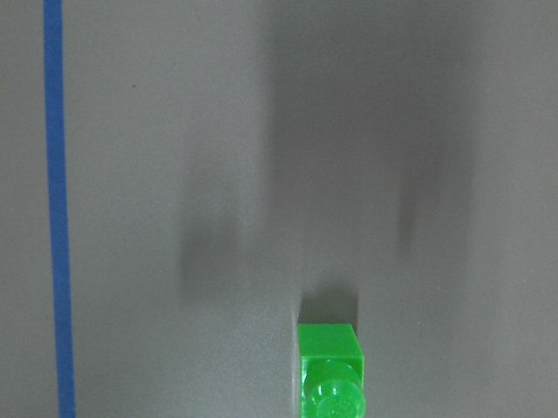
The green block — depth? 19.8 cm
